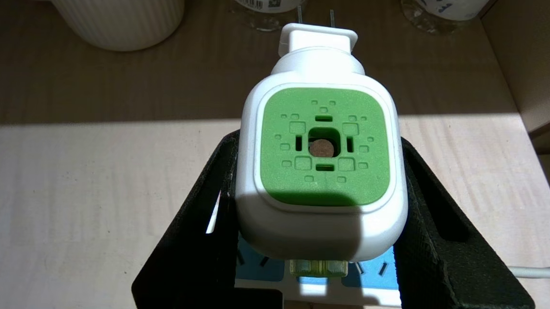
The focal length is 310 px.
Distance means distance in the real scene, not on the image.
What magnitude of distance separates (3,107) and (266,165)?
0.232m

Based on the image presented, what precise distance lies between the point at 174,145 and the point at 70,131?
70 millimetres

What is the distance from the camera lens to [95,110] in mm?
224

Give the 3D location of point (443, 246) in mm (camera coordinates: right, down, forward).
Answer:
(37, 20, 68)

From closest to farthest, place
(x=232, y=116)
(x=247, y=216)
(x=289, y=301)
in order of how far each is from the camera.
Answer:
(x=247, y=216), (x=289, y=301), (x=232, y=116)

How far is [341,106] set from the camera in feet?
0.283

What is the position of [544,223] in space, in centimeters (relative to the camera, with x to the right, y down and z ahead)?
(19.6, 5.0, 21.8)

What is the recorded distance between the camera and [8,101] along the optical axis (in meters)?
0.221

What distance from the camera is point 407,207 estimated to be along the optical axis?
7.9 cm

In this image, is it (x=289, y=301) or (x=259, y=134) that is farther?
(x=289, y=301)

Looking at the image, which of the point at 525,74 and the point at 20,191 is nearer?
the point at 20,191

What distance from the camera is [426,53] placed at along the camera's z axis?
270 mm

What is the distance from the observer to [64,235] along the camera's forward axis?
0.192m

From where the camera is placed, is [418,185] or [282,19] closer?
[418,185]

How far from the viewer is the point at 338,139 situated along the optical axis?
84mm

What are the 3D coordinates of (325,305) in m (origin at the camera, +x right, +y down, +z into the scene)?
(0.030, 0.088, 0.182)

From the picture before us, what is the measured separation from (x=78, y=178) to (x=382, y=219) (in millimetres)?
201

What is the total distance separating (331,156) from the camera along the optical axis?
0.280 ft

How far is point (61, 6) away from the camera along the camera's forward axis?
0.213m

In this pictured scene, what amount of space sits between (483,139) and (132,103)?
0.270 meters

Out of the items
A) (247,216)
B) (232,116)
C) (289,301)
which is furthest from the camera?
(232,116)

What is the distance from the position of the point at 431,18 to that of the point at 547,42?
0.087 meters

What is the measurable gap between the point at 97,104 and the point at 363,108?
20.7 cm
